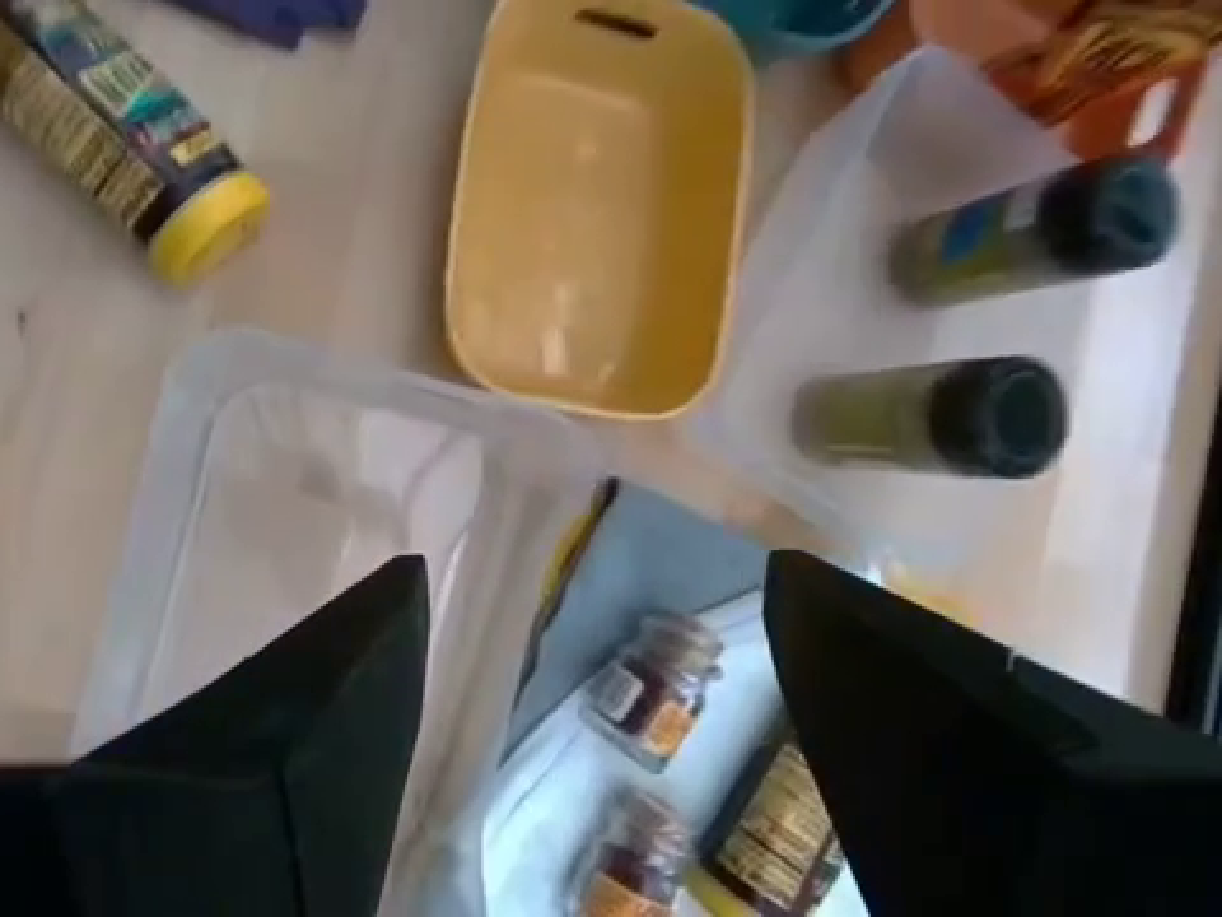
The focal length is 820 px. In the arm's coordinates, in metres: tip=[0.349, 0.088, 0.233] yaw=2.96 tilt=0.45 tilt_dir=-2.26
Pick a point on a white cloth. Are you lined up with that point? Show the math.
White cloth: at (566, 739)
Spot straight below the gripper: (409, 517)
Offset right in the picture ≈ 0.065 m
Offset up in the picture ≈ -0.093 m
Picture right, in the arm's axes = (cos(yaw), sin(yaw)) = (cos(2.96), sin(2.96)) = (-0.984, 0.181)
Picture up, in the arm's axes = (-sin(yaw), cos(yaw)) = (-0.181, -0.984)
Move = offset right × picture right + offset up × picture up = 0.065 × (-0.984, 0.181) + (-0.093) × (-0.181, -0.984) = (-0.047, 0.103) m
New position = tip + move = (0.349, 0.088) + (-0.047, 0.103) = (0.302, 0.191) m
Length of the move = √((-0.047)² + 0.103²) = 0.113 m
Lined up (within 0.02 m)? 0.113 ≥ 0.02, so no
